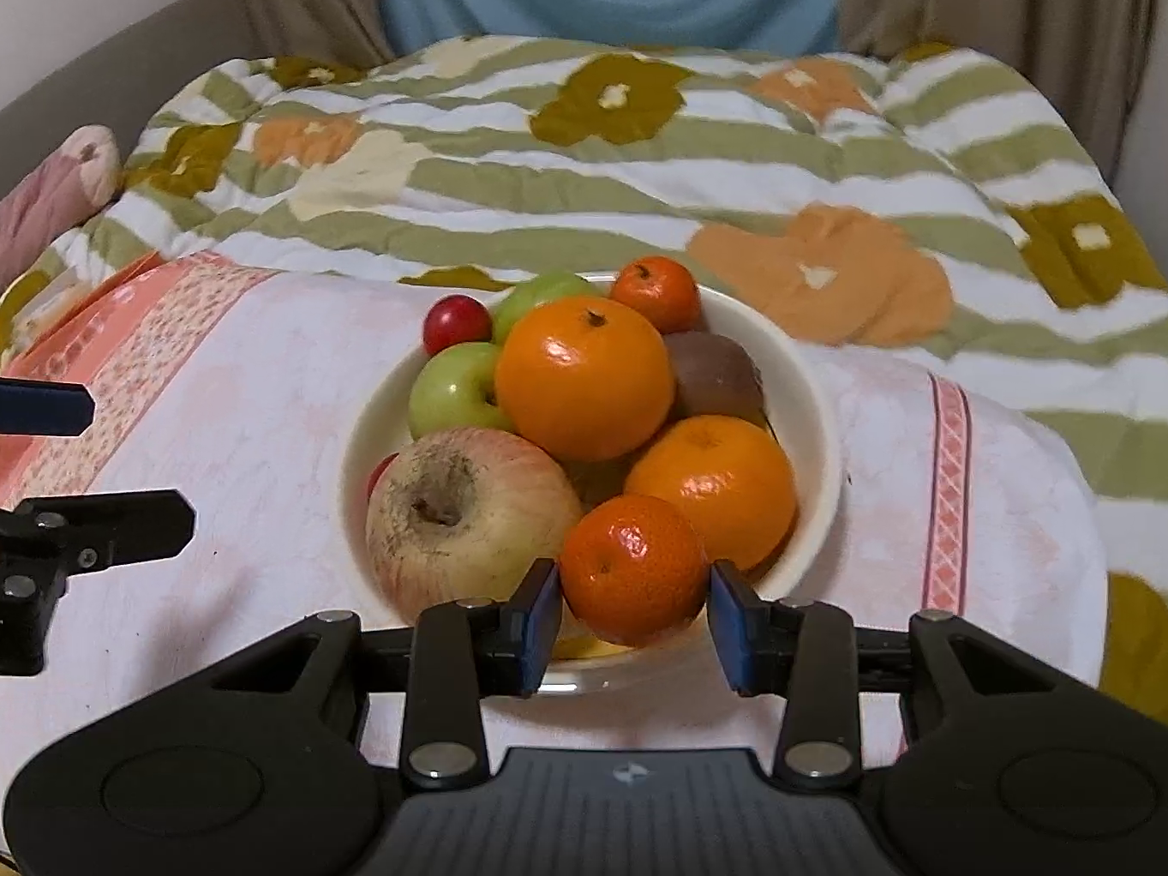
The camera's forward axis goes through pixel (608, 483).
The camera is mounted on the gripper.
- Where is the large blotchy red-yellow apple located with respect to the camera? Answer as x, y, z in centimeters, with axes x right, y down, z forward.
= (-4.6, 3.0, 18.0)
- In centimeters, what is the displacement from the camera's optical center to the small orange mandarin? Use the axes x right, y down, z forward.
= (0.2, 3.0, 13.0)
